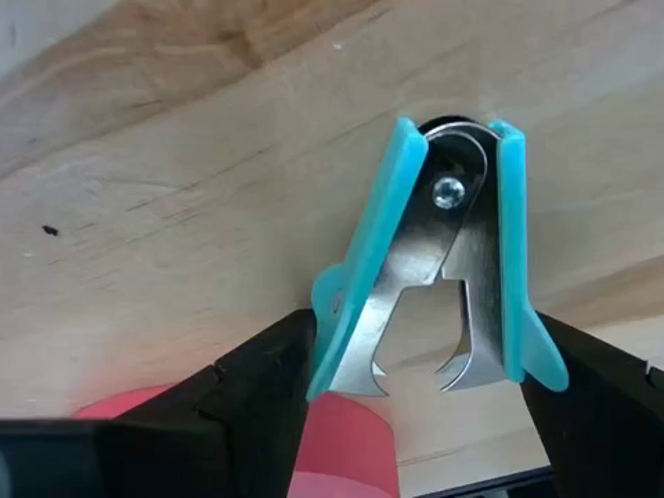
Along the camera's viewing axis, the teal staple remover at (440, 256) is 3.3 inches out.
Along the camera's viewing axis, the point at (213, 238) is 3.6 inches out.
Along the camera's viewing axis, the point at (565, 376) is 2.9 inches out.
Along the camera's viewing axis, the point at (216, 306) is 4.1 inches out.
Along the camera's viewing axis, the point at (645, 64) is 2.7 inches out.
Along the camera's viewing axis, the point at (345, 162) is 3.1 inches out.
